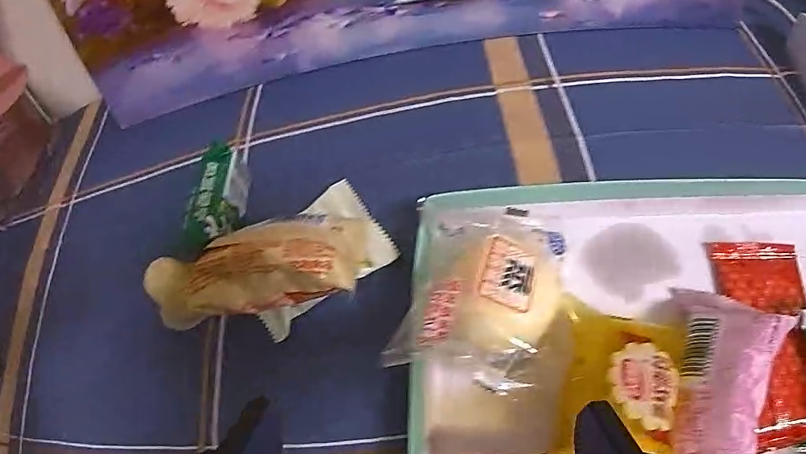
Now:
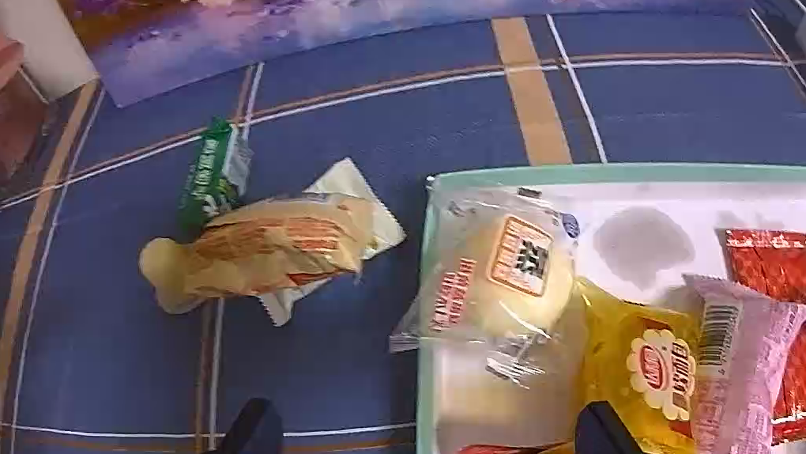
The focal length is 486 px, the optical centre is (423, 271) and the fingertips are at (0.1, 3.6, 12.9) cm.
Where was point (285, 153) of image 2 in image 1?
[283, 174]
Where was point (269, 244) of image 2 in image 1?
[267, 264]
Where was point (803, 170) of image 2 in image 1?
[791, 182]
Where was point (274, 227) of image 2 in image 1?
[272, 248]
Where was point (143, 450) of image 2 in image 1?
out of view
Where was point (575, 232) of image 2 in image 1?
[561, 250]
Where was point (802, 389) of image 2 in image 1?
[788, 398]
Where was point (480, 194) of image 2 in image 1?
[469, 214]
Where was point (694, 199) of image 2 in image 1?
[681, 214]
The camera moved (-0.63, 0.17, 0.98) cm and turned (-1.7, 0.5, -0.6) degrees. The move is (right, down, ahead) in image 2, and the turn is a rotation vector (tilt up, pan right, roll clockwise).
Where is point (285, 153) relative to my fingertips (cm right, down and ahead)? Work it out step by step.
In image 1: (283, 174)
Lens distortion: small
Corrected for the turn = (283, 174) rotated by (1.7, -0.5, 0.6) degrees = (279, 157)
Disparity in x = 279 - 285 = -6 px, too small to triangulate
Depth by eye ≈ 31.2 cm
Right of the camera ≈ -9.3 cm
Down from the camera ≈ -8.0 cm
From the fingertips = (right, down, depth) - fingertips = (-9.3, -8.0, 31.2) - (0.1, 3.6, 12.9) = (-9.4, -11.6, 18.3) cm
Between the fingers? no
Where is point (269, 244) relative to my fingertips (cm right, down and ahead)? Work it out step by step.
In image 1: (267, 264)
Lens distortion: small
Corrected for the turn = (267, 264) rotated by (1.7, -0.5, 0.6) degrees = (262, 248)
Disparity in x = 262 - 269 = -7 px, too small to triangulate
Depth by eye ≈ 21.1 cm
Right of the camera ≈ -6.9 cm
Down from the camera ≈ -1.3 cm
From the fingertips = (right, down, depth) - fingertips = (-6.9, -1.3, 21.1) - (0.1, 3.6, 12.9) = (-7.0, -4.9, 8.2) cm
Between the fingers? no
